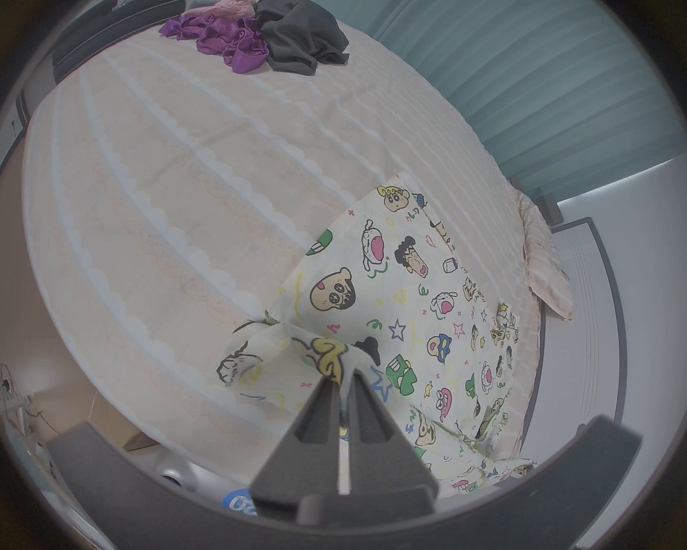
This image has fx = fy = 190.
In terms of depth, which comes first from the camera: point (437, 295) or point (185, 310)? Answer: Point (185, 310) is closer.
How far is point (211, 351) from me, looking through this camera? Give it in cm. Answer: Close to 12 cm.
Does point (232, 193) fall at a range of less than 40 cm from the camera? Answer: yes
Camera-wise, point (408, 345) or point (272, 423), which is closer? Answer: Looks like point (272, 423).
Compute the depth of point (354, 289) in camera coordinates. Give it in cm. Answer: The camera is 19 cm from point (354, 289).
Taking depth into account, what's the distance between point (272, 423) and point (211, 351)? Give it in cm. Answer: I'd say 8 cm.
